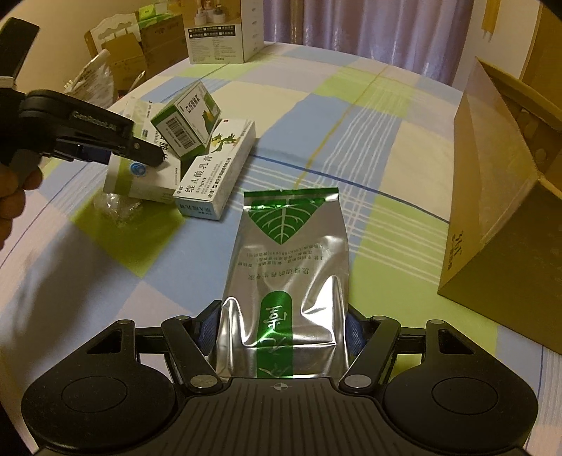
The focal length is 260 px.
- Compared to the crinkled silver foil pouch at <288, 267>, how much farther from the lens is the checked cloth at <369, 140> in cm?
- 15.6 cm
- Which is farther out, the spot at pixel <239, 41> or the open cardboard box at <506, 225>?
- The spot at pixel <239, 41>
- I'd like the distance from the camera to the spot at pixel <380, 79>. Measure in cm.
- 40.8 cm
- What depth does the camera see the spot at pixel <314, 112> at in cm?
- 32.2 cm
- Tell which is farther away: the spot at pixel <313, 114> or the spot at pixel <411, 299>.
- The spot at pixel <313, 114>
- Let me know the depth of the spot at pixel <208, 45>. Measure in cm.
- 41.4 cm
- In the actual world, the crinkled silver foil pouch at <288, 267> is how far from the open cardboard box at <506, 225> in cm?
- 12.5 cm
